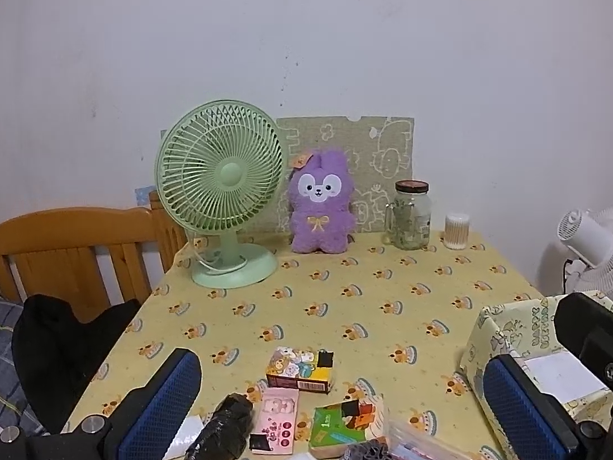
Depth to the green desk fan, please.
Options: 94 centimetres | 48 centimetres
48 centimetres
The small printed box at (291, 369) length?
Options: 4 centimetres | 7 centimetres
7 centimetres
What depth would a depth sensor at the camera report for the small printed box at (291, 369)?
Options: 21 centimetres | 65 centimetres | 12 centimetres | 37 centimetres
37 centimetres
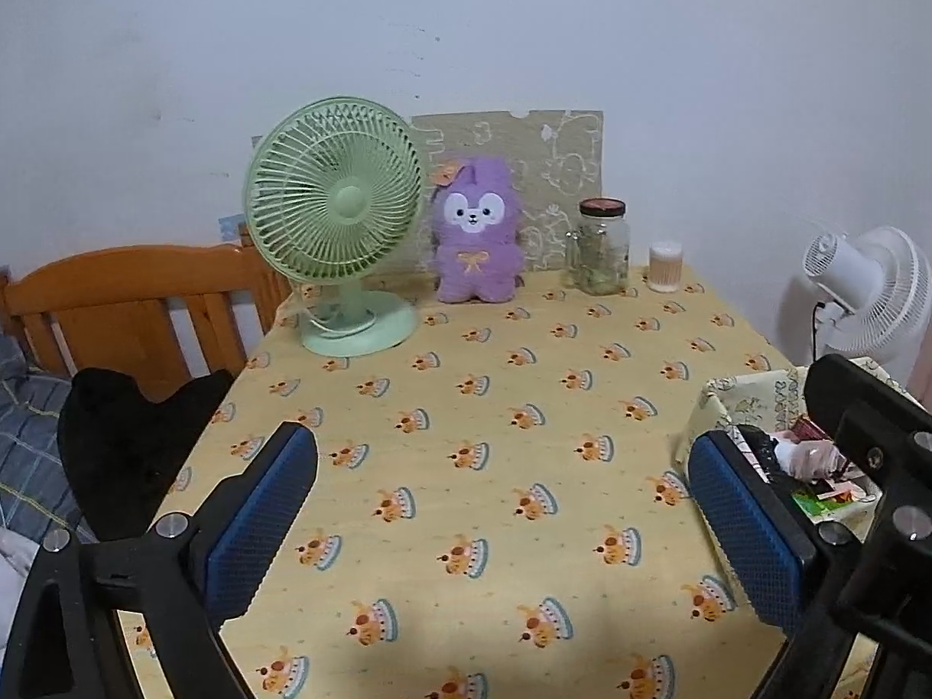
Depth to the white floor fan at (875, 276), please.
Options: 68 centimetres | 42 centimetres
68 centimetres
The purple plush toy length?
Options: 83 centimetres | 54 centimetres | 23 centimetres | 35 centimetres
23 centimetres
What depth would a depth sensor at the camera report for the purple plush toy?
Options: 9 centimetres | 36 centimetres | 18 centimetres | 70 centimetres
70 centimetres
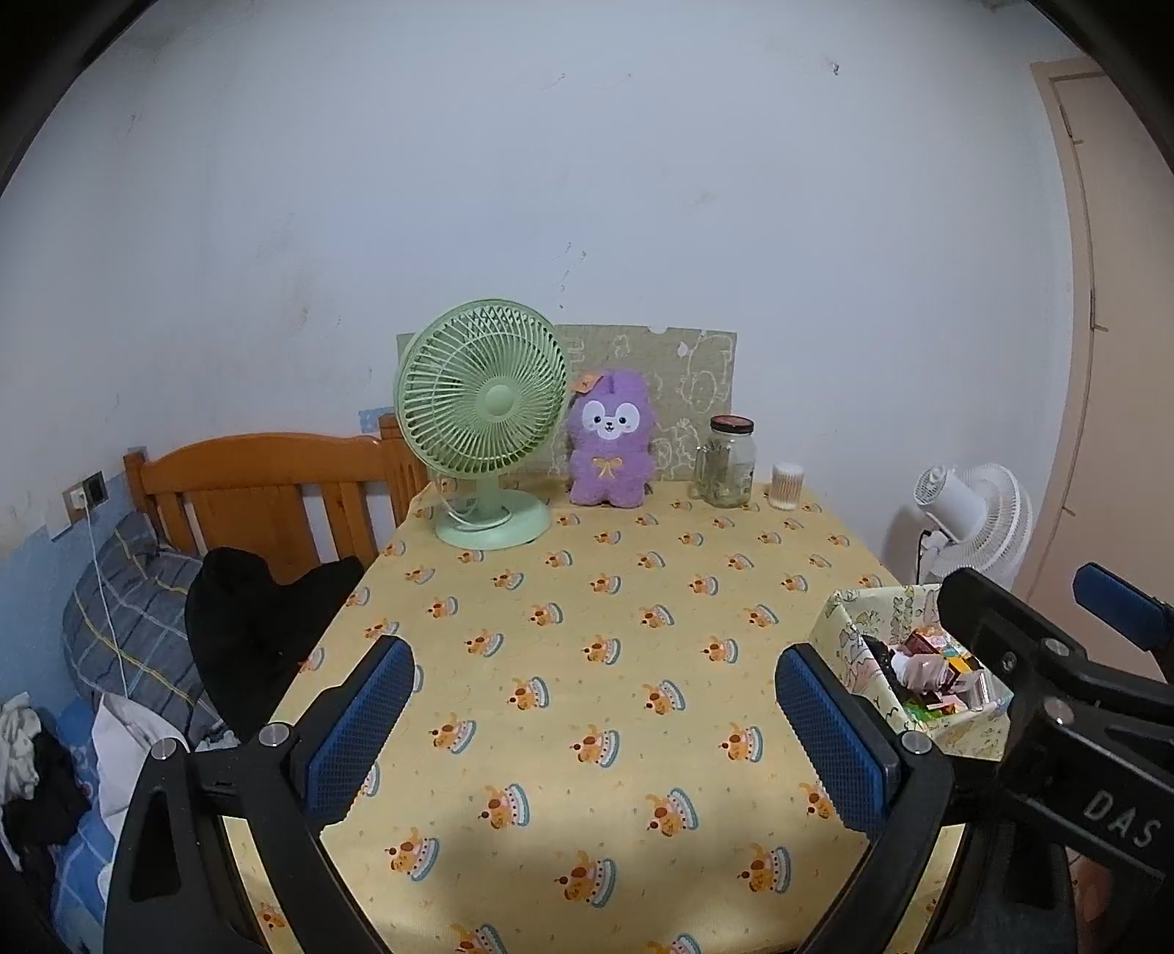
Depth to the green fan at (483, 376), please.
Options: 48 centimetres | 220 centimetres | 103 centimetres | 22 centimetres
48 centimetres
What depth would a depth sensor at the camera report for the white floor fan at (980, 508)?
Options: 65 centimetres | 137 centimetres
65 centimetres
